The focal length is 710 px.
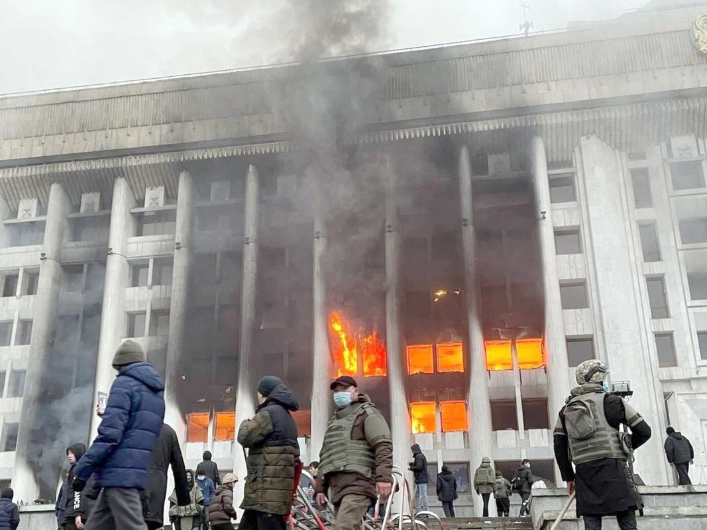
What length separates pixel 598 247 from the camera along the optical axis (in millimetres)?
30472

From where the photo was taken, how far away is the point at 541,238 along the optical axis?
102 ft

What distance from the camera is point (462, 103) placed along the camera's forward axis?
104 feet

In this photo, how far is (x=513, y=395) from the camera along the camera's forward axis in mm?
30063

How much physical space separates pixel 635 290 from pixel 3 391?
29.3 metres

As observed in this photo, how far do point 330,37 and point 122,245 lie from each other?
14.2 meters

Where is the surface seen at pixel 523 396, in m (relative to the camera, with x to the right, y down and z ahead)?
(7.15, 5.53, 30.01)

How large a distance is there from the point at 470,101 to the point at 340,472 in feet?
92.3

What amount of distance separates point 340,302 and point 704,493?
872 inches

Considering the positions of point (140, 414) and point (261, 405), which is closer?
point (140, 414)

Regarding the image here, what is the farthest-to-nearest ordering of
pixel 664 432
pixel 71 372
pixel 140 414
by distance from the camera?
pixel 71 372 → pixel 664 432 → pixel 140 414

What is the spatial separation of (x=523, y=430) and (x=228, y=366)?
43.1ft

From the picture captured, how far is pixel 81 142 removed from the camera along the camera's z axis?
34822mm

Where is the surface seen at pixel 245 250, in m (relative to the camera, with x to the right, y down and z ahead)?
(-4.95, -0.65, 32.56)

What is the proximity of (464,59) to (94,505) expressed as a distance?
30.4 metres

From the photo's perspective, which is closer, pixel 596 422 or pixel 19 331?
pixel 596 422

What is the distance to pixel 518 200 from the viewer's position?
32730 millimetres

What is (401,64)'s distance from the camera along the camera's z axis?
32783 mm

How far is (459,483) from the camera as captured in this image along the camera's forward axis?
29500mm

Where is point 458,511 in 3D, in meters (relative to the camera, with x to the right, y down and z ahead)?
(4.08, 9.62, 27.79)

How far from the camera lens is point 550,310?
2975cm

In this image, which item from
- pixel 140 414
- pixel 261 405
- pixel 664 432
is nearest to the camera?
pixel 140 414
